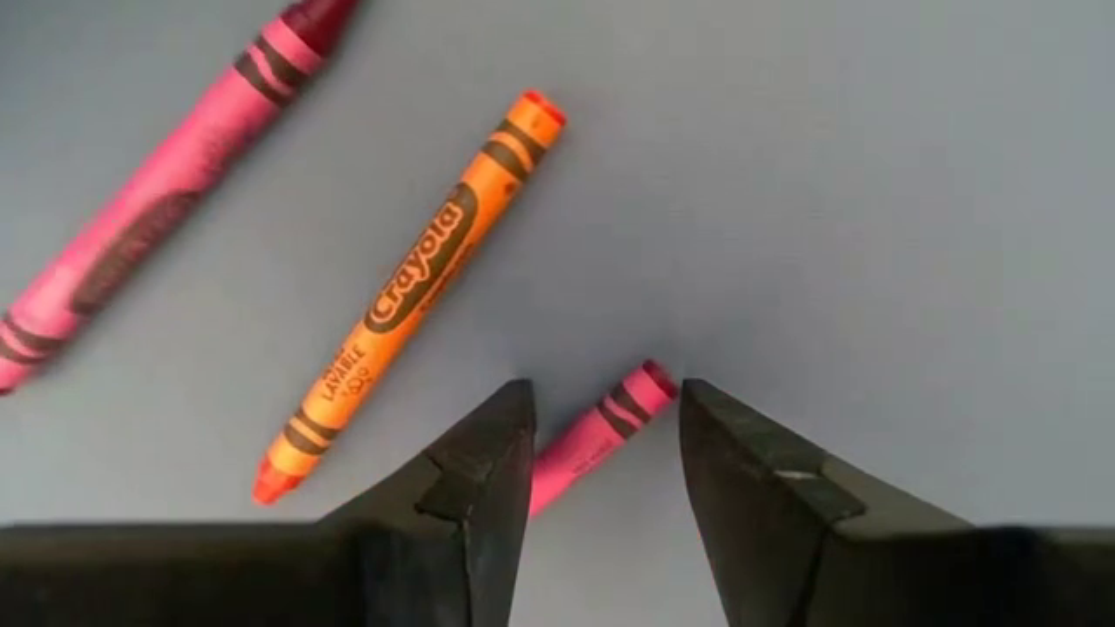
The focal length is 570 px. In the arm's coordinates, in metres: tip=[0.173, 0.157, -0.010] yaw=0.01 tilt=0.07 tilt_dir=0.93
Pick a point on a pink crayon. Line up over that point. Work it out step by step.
Pink crayon: pixel (640, 397)
Going straight down, the gripper lands at: (609, 408)
Gap right in the image ≈ 0.004 m
Gap up in the image ≈ 0.006 m
Image right, in the arm's axes = (cos(yaw), sin(yaw)) = (cos(0.01), sin(0.01)) = (1.000, 0.010)
Image up, in the arm's axes = (-sin(yaw), cos(yaw)) = (-0.010, 1.000)
Move = gap right × image right + gap up × image up = 0.004 × (1.000, 0.010) + 0.006 × (-0.010, 1.000) = (0.004, 0.006) m
Goal = tip + move = (0.173, 0.157) + (0.004, 0.006) = (0.177, 0.163) m
Length of the move = √(0.004² + 0.006²) = 0.007 m
Lined up before moving (within 0.02 m)? 0.007 < 0.02, so yes
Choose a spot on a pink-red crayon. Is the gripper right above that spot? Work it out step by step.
Pink-red crayon: pixel (241, 103)
Going straight down, the gripper lands at: (609, 408)
Gap right in the image ≈ -0.058 m
Gap up in the image ≈ 0.055 m
Image right, in the arm's axes = (cos(yaw), sin(yaw)) = (cos(0.01), sin(0.01)) = (1.000, 0.010)
Image up, in the arm's axes = (-sin(yaw), cos(yaw)) = (-0.010, 1.000)
Move = gap right × image right + gap up × image up = -0.058 × (1.000, 0.010) + 0.055 × (-0.010, 1.000) = (-0.059, 0.054) m
Goal = tip + move = (0.173, 0.157) + (-0.059, 0.054) = (0.114, 0.211) m
Length of the move = √((-0.059)² + 0.054²) = 0.080 m
Lined up (within 0.02 m)? 0.080 ≥ 0.02, so no
